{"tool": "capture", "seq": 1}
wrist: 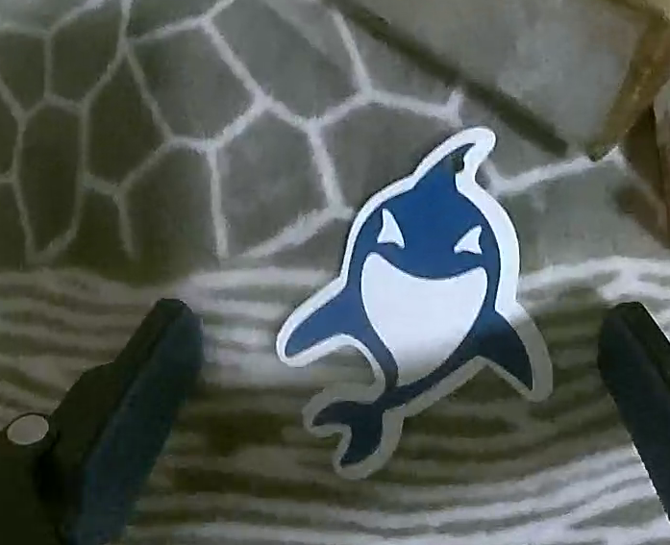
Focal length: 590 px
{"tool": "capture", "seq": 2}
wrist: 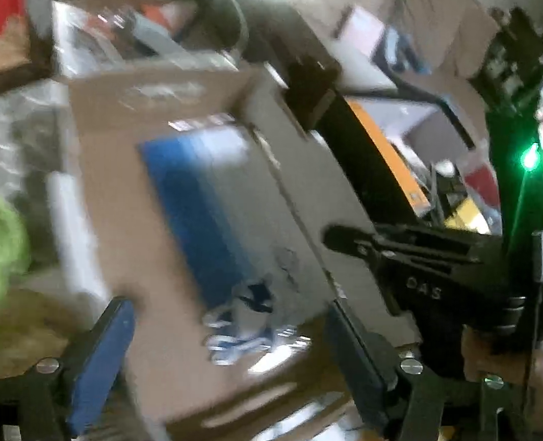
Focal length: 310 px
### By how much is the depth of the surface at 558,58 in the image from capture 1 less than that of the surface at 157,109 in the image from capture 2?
13.7 centimetres

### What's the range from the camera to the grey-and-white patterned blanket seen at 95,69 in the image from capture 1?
13.8 centimetres

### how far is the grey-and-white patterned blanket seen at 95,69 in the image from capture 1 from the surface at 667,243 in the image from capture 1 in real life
14.4 centimetres

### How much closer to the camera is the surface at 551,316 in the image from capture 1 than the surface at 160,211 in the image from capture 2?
9.5 centimetres

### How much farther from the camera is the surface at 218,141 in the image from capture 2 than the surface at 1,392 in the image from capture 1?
13.8 centimetres

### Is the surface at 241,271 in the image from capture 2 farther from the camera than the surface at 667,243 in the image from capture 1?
yes

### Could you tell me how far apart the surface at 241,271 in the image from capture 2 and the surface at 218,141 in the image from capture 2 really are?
11.4 centimetres

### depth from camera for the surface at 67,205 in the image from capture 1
13.1 centimetres

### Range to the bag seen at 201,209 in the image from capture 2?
22.5 centimetres

